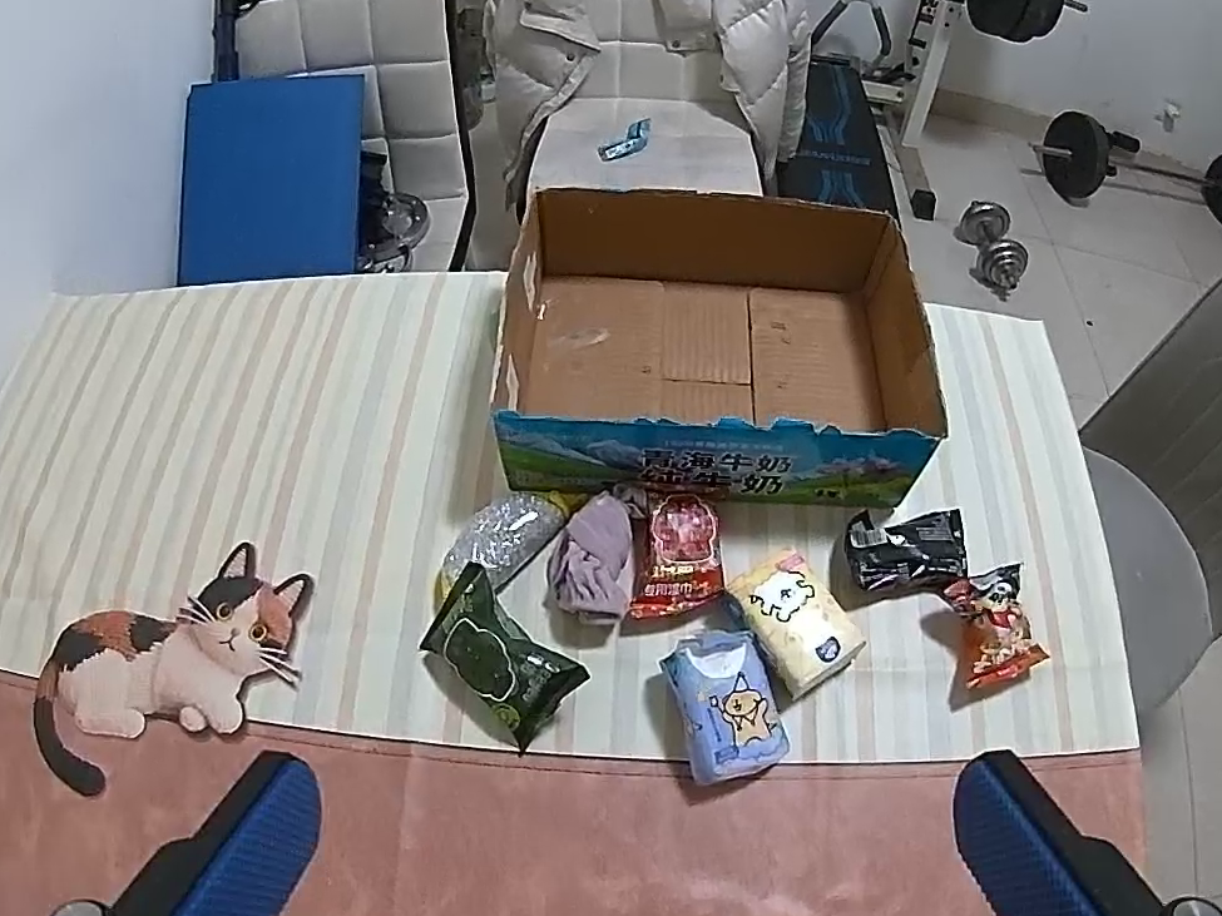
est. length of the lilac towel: 93 mm
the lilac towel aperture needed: 59 mm
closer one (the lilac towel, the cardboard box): The lilac towel
